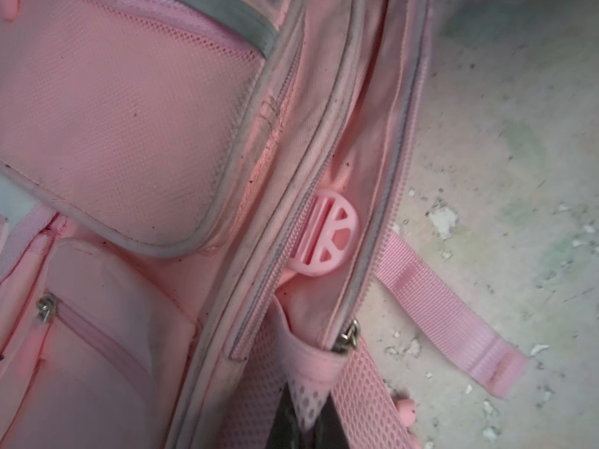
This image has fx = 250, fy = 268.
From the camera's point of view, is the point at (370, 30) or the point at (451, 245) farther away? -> the point at (451, 245)
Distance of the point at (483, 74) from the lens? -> approximately 16.6 centimeters
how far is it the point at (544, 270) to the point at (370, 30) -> approximately 14.9 centimeters
